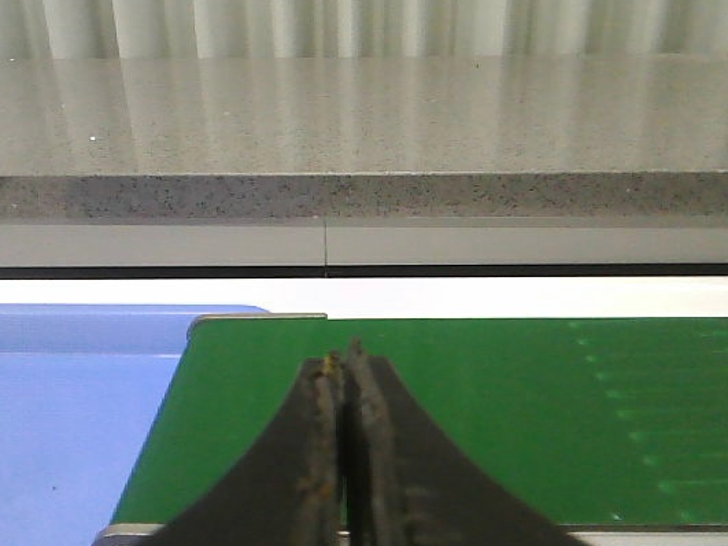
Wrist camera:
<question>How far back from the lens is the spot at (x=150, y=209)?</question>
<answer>21.8 inches</answer>
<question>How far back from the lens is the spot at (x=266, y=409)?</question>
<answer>12.7 inches</answer>
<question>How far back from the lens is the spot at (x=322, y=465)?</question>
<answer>3.2 inches</answer>
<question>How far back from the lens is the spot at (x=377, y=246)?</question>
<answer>22.9 inches</answer>
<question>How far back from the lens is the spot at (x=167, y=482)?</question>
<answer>10.8 inches</answer>
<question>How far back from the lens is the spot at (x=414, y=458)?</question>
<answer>3.2 inches</answer>
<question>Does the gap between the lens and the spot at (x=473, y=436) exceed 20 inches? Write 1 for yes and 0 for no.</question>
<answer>0</answer>
